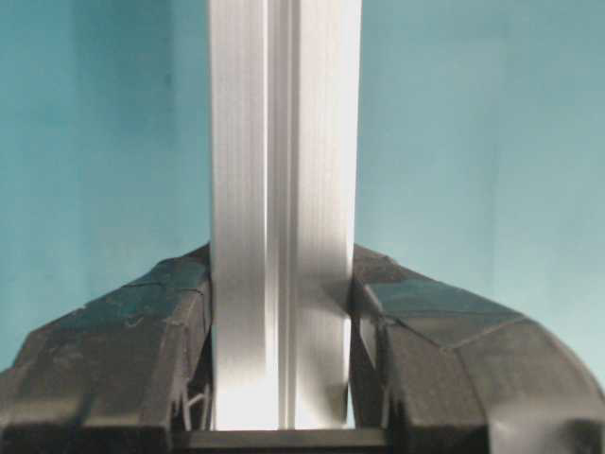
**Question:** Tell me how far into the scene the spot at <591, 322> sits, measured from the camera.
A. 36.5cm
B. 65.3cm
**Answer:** A.

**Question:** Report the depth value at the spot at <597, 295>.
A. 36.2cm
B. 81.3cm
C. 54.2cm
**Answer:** A.

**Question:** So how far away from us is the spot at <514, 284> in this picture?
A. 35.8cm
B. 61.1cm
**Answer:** A.

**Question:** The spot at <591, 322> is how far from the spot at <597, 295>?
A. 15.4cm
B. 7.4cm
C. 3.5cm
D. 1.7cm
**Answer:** D.

